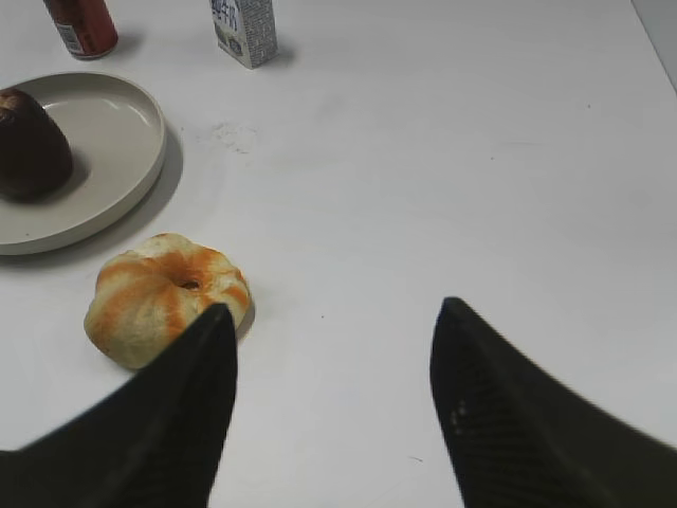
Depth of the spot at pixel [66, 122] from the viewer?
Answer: Depth: 54.0 centimeters.
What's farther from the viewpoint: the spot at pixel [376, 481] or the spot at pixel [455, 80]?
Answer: The farther one is the spot at pixel [455, 80].
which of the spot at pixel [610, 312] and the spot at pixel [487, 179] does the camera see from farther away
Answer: The farther one is the spot at pixel [487, 179].
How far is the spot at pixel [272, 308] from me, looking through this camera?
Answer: Somewhere near 39.5 centimeters.
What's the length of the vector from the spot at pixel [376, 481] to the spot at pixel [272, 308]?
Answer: Roughly 14.2 centimeters in a straight line.
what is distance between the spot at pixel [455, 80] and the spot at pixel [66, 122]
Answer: Somewhere around 40.4 centimeters.
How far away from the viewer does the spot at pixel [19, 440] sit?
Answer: Its depth is about 35.8 centimeters.
